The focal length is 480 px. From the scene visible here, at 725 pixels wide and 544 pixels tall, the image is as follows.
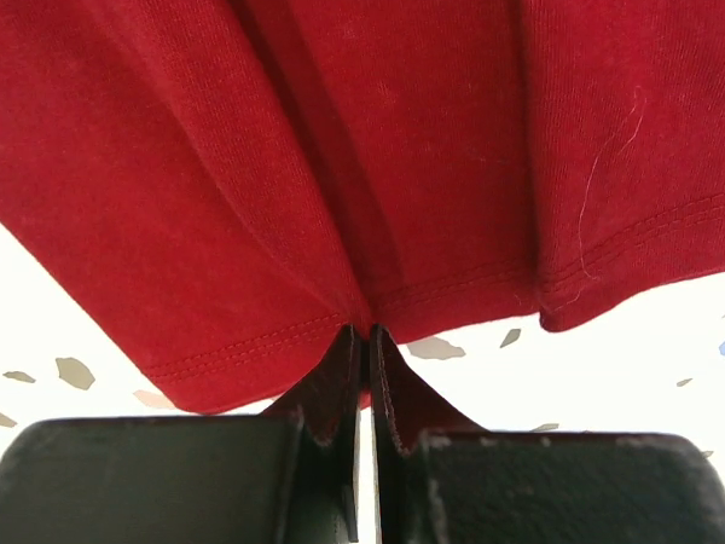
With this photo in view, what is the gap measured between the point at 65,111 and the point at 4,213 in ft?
0.127

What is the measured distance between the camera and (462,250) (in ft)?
0.454

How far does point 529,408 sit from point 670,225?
0.086 meters

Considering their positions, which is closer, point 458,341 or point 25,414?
point 458,341

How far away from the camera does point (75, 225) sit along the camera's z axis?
0.450 ft

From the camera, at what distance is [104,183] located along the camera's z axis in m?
0.131

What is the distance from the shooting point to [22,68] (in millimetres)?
113

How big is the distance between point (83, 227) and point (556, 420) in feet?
0.585

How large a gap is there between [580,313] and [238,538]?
134 mm

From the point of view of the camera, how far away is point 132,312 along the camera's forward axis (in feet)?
0.505

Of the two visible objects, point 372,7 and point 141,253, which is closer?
point 372,7

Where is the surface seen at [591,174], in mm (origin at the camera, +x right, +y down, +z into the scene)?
(58, -25, 119)

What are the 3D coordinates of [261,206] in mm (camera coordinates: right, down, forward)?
(-27, -18, 128)

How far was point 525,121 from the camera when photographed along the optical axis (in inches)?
4.59

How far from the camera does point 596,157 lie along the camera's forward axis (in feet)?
0.382

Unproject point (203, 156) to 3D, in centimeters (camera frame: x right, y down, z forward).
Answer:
(-4.0, -2.9, 12.2)

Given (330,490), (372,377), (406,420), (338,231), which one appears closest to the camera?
(330,490)

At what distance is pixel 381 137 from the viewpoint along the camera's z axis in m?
0.121

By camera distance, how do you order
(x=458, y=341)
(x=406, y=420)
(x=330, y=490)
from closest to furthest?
(x=330, y=490), (x=406, y=420), (x=458, y=341)

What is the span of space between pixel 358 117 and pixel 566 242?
65 mm

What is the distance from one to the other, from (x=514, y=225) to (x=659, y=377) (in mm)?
87

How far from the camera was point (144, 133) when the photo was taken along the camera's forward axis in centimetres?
12.4

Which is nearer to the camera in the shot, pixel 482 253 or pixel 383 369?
pixel 383 369
